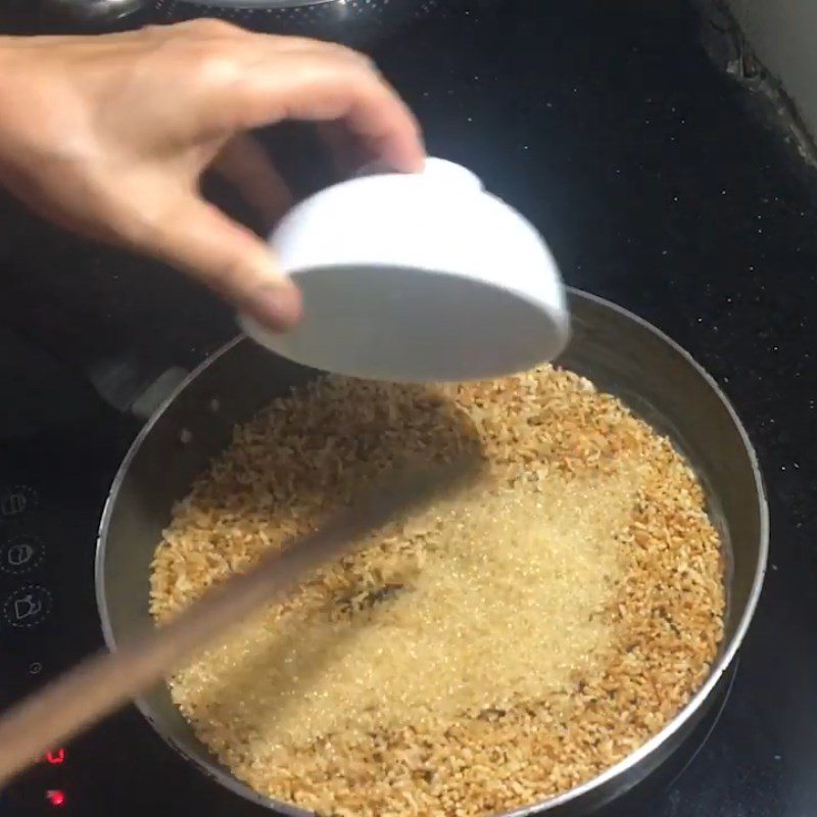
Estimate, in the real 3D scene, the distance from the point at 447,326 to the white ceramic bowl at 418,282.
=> 4.3 cm
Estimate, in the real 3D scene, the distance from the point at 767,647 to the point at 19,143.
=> 36.6 cm
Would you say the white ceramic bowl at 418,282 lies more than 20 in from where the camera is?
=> yes
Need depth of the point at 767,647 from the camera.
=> 71.1 cm
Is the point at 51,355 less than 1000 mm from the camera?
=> yes
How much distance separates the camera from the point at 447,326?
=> 64.9 cm
